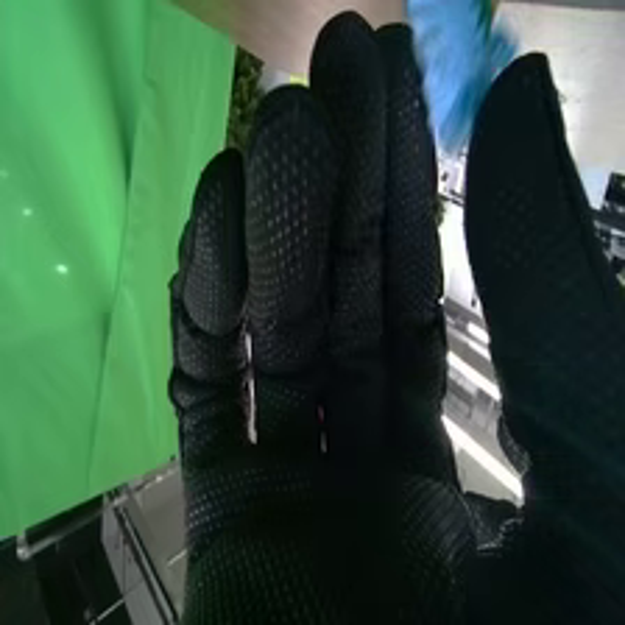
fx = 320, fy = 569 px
<question>How far is point 177,146 from me, looking through this camera in cm? Round it. Digits only.</question>
<answer>118</answer>
<question>What is the distance between the camera and point 124,154 in cm? Round it. Digits only.</question>
<answer>105</answer>
<question>What's the distance to point 54,419 from the camera position in cm? Round it. Digits only.</question>
<answer>108</answer>
<question>Camera-to-point 54,408 range in cm? Round it. Digits only.</question>
<answer>107</answer>
